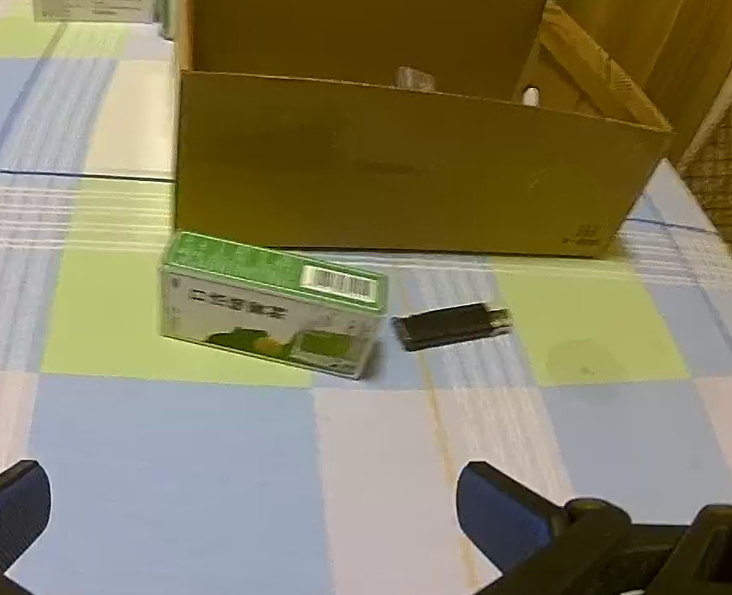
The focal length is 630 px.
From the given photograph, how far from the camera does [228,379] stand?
32.7 centimetres

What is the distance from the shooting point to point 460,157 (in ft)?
1.220

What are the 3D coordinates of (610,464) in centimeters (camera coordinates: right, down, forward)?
(15.4, 10.0, 35.6)

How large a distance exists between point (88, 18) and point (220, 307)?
1.387ft

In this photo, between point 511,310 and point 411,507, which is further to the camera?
point 511,310

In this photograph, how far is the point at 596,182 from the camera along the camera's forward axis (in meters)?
0.417

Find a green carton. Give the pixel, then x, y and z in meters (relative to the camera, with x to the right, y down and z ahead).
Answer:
[275,303], at (-0.045, 0.003, 0.310)

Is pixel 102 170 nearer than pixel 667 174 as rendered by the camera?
Yes

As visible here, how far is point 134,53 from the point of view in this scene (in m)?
0.525

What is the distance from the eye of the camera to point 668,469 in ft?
1.199

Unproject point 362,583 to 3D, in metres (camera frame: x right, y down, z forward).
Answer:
(0.002, 0.133, 0.271)

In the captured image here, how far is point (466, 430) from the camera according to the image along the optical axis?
1.137 ft

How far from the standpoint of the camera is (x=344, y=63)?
0.536 m

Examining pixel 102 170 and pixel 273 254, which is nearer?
pixel 273 254

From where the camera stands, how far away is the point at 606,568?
0.268 ft

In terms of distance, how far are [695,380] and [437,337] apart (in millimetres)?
221

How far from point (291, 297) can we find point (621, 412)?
0.771ft

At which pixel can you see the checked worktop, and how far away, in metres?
[187,453], 0.291 metres

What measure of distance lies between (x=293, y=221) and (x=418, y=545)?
0.678 ft
